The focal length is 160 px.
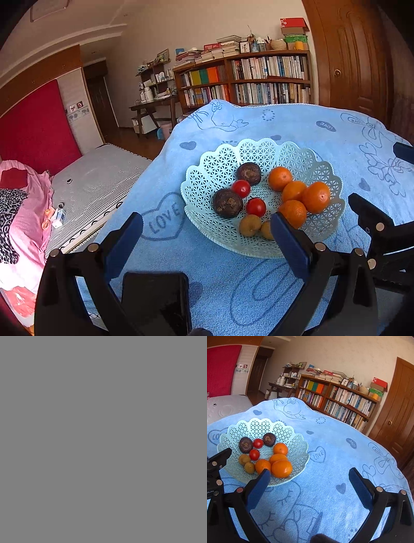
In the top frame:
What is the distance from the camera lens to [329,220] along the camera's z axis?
0.13 m

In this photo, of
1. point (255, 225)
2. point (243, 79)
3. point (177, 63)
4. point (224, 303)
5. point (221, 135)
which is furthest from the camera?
point (177, 63)

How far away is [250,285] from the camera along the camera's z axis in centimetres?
12.5

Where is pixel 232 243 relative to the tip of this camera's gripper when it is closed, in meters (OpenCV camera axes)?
(0.029, 0.042, 0.020)

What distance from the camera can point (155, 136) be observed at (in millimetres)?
3039

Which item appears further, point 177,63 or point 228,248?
point 177,63

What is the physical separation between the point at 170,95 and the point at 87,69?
3.96m

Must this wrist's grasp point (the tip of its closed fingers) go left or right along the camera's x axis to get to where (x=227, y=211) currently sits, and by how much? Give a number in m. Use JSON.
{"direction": "right", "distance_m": 0.028}

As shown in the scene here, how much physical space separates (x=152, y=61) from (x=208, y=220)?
2820 mm

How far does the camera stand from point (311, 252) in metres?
0.06

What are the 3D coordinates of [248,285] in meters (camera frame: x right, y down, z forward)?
(0.043, 0.117, 0.125)

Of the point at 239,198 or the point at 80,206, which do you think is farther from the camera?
the point at 80,206

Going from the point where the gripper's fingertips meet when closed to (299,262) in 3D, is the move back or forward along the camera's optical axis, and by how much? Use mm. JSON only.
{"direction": "back", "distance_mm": 69}

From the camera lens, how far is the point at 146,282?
0.13 m

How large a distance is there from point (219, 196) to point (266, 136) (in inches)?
10.12

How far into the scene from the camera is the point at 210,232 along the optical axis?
0.514ft

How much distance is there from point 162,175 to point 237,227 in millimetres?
142

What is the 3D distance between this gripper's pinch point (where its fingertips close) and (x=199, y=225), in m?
0.03

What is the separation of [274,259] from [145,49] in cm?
332.5

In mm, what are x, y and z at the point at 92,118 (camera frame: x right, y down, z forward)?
(-2447, -1096, 2684)

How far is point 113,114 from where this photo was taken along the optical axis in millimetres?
4653

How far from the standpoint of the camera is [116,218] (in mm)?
188

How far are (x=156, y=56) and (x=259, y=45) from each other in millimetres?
1893

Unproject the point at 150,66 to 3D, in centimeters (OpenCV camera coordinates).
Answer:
(-88.9, -168.0, 210.5)

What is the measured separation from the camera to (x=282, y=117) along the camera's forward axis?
18.54 inches

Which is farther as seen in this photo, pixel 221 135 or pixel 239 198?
pixel 221 135

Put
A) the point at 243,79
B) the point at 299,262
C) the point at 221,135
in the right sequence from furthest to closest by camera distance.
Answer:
the point at 243,79 > the point at 221,135 > the point at 299,262
